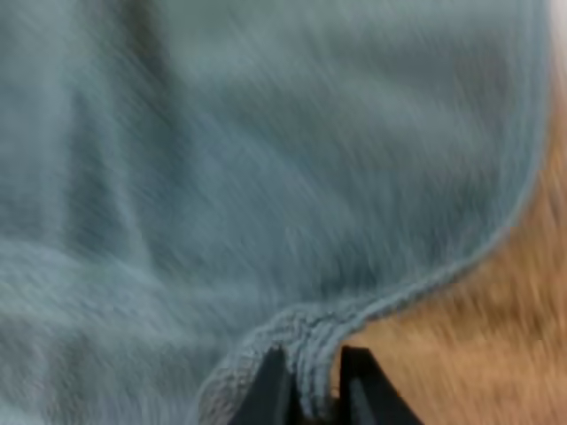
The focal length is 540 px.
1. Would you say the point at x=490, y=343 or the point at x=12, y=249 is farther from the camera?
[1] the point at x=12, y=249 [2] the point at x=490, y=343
1
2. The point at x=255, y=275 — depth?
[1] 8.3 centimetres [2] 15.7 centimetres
2
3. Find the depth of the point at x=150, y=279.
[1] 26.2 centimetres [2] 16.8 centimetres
2
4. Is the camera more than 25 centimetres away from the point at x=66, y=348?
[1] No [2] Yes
1
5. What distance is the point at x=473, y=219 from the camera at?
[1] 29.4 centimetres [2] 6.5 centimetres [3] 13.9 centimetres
3
